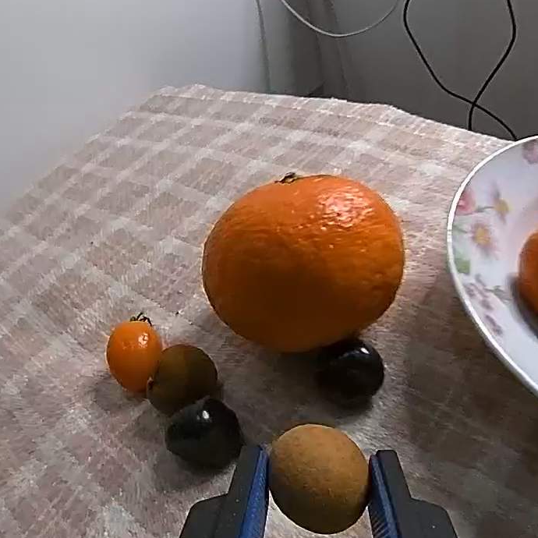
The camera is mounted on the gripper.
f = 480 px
Query: If a cursor that belongs on the small orange tomato @ [134, 350] sat on the big orange @ [302, 262] instead, which way would it be off, right or left?
Result: Right
Query: With x increasing rightward in the image, would sorting the list [the dark fruit @ [203, 434], the big orange @ [302, 262]] by ascending x leave it unchanged?
Result: Yes
Query: To move the small orange tomato @ [134, 350] farther from the frame's centre, would a left or right pan of the camera help?
Result: Right
